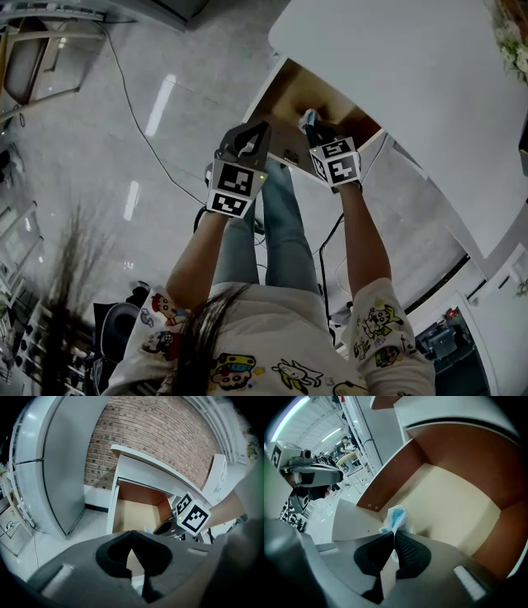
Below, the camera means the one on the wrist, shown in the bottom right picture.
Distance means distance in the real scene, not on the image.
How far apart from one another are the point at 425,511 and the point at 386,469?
157 millimetres

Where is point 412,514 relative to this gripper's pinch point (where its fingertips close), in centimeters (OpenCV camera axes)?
(5.6, -1.6, 6.5)

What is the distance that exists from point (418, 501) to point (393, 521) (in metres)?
0.102

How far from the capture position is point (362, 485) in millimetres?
1444

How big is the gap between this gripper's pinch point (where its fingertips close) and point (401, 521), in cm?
2.4

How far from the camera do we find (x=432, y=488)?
15.9 cm

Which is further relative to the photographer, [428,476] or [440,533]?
[428,476]

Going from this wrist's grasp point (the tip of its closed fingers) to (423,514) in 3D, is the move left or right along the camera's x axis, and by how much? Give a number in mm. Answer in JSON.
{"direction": "right", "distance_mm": 81}

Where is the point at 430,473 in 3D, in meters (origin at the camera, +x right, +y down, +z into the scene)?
(0.112, -0.089, 0.175)

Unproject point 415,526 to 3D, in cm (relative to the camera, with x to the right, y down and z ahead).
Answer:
(5.5, 6.7, 15.4)

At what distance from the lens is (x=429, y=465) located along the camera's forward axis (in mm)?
182

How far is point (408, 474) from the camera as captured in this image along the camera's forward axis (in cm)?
20.6

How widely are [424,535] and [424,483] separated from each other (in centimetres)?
14.7

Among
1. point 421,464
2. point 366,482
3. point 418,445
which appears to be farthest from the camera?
point 366,482

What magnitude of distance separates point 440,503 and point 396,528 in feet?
0.399

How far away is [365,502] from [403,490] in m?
0.140

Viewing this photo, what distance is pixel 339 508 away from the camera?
13.3 centimetres

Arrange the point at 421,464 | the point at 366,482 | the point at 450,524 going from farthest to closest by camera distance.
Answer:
1. the point at 366,482
2. the point at 421,464
3. the point at 450,524

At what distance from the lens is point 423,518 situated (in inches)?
5.85

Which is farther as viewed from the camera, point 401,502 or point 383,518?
point 383,518

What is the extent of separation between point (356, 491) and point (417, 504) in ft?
5.343

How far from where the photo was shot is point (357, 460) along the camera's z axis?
269.5 centimetres

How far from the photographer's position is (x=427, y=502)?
0.156 meters

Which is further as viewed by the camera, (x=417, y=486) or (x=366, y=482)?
(x=366, y=482)

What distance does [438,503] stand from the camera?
5.42 inches

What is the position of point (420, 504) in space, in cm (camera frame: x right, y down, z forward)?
(6.9, 0.9, 16.7)

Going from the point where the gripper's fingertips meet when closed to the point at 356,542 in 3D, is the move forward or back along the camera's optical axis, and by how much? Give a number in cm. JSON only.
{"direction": "back", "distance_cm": 4.8}
